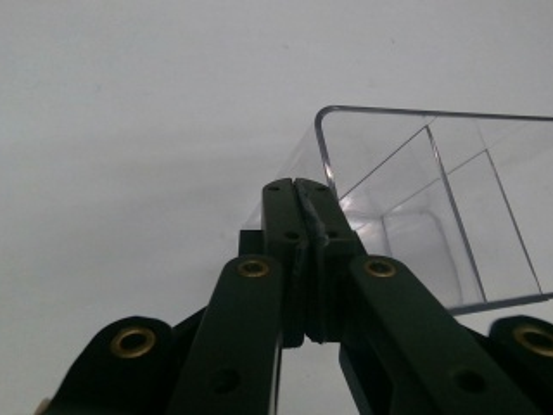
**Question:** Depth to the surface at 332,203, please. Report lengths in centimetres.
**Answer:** 9.9

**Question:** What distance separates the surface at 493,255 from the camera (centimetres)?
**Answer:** 24.0

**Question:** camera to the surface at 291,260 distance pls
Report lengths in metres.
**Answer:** 0.084

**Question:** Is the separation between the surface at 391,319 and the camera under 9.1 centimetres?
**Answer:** yep

